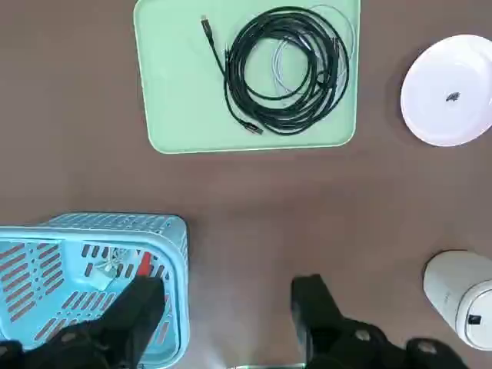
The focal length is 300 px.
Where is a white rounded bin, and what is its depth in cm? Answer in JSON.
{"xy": [457, 296], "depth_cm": 51.1}
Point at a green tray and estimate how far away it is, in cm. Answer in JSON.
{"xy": [177, 85], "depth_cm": 53.1}
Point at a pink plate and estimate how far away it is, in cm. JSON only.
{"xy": [450, 88], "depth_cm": 52.0}
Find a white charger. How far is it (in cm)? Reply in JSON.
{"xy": [108, 265], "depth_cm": 60.7}
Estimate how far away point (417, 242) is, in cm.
60.2
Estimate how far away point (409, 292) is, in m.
0.633
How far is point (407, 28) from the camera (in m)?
0.500
